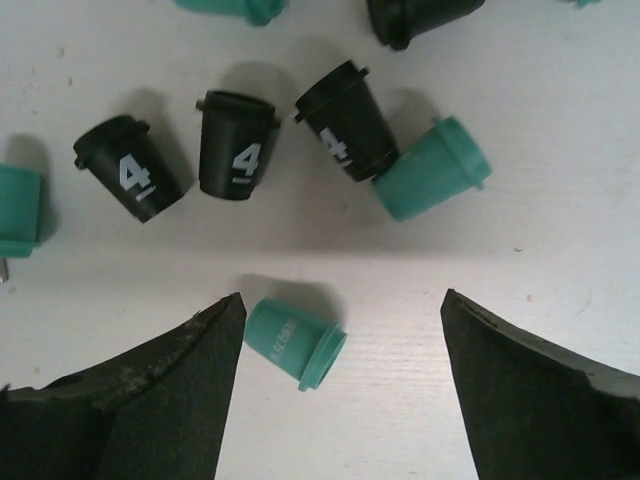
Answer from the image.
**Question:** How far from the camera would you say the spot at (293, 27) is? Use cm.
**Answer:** 17.8 cm from the camera.

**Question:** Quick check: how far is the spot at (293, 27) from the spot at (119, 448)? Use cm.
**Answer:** roughly 17.6 cm

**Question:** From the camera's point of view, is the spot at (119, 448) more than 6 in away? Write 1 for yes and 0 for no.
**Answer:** 0

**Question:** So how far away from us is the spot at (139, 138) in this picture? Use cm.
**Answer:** Maybe 17.3 cm.

